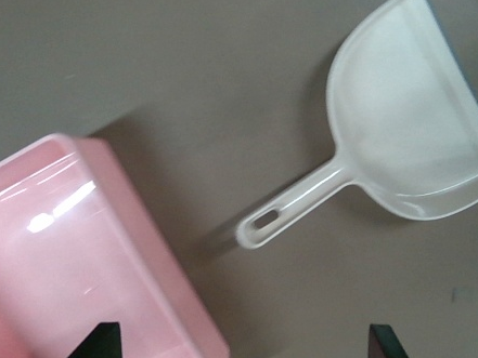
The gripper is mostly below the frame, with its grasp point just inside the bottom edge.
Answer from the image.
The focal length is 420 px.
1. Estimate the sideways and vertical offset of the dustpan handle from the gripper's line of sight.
2.2 cm right and 2.2 cm up in the tool frame.
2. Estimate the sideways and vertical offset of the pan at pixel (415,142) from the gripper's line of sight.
17.0 cm right and 8.9 cm up in the tool frame.
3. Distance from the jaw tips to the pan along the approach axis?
Looks like 31.1 cm.
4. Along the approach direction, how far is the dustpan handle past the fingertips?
24.6 cm more.
